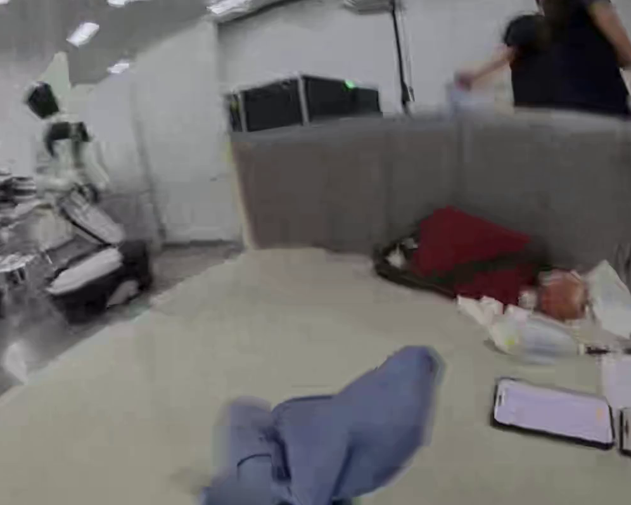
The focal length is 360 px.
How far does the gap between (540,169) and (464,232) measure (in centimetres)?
20.0

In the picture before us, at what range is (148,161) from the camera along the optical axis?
2.936 meters

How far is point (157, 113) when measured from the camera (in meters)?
2.707

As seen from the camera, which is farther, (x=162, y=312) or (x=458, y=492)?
(x=162, y=312)

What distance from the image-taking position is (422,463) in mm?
311

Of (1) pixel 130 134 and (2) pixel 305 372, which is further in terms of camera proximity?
(1) pixel 130 134

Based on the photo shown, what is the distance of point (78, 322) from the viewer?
1.944m

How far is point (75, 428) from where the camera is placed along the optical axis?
41.7 cm

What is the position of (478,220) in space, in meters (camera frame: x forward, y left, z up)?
(0.635, -0.301, 0.072)

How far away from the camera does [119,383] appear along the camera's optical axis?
1.711 ft

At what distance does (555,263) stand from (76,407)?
91.4cm

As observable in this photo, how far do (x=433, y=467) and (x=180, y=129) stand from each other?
9.498ft

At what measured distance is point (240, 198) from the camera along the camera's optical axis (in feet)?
3.569

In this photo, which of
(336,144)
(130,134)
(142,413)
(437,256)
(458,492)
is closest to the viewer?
(458,492)

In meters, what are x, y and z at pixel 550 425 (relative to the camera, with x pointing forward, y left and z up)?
(0.319, -0.272, -0.179)

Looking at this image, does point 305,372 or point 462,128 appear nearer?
point 305,372

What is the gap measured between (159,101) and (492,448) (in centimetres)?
311.0

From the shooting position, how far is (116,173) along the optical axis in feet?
10.636

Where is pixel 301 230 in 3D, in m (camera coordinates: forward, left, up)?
(0.980, 0.036, 0.059)

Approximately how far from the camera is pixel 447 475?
0.291m

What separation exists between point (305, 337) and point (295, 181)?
0.487m

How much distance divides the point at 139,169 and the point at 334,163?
9.139ft

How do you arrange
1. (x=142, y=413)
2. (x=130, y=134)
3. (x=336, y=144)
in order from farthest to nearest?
1. (x=130, y=134)
2. (x=336, y=144)
3. (x=142, y=413)
